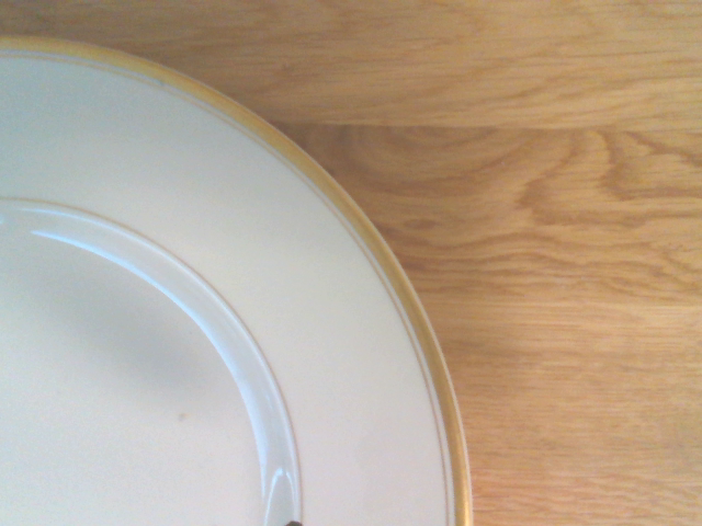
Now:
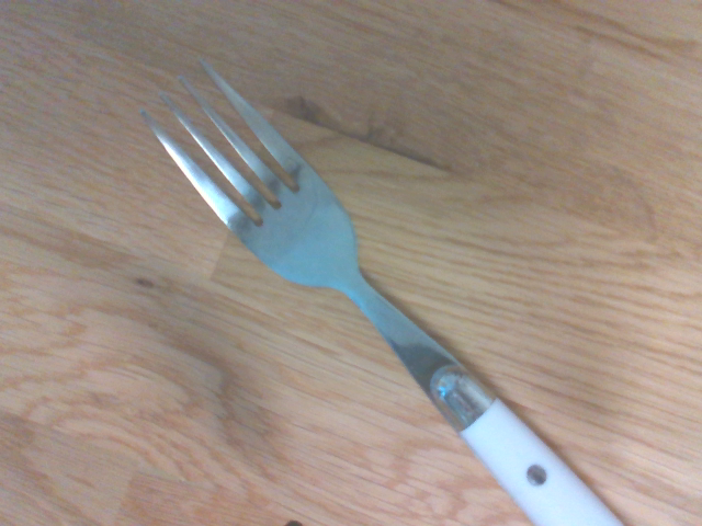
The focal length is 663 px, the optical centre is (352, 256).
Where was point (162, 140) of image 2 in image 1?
out of view
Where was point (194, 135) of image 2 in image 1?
out of view
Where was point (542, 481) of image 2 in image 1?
out of view
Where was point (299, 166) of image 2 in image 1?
out of view
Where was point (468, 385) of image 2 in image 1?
out of view
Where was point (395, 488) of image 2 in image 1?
out of view
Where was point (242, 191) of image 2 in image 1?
out of view
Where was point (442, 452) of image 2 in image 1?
out of view
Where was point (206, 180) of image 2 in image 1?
out of view
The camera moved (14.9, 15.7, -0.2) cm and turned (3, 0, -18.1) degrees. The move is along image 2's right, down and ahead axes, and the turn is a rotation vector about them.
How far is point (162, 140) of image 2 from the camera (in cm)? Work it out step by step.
Same point in image 1: out of view, so can't triangulate
Depth ≈ 17.8 cm
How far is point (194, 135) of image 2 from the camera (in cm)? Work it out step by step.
Same point in image 1: out of view, so can't triangulate
Depth ≈ 17.9 cm
